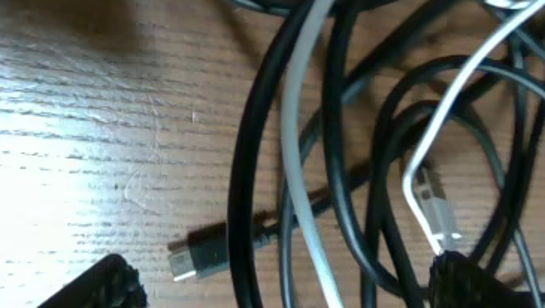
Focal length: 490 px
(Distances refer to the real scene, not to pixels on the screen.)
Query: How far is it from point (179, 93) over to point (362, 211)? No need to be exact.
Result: 86 millimetres
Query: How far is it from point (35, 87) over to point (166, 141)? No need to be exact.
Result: 37 millimetres
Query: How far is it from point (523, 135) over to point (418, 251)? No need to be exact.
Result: 65 millimetres
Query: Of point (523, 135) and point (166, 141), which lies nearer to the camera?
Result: point (166, 141)
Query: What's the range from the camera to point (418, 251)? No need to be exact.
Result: 211 millimetres
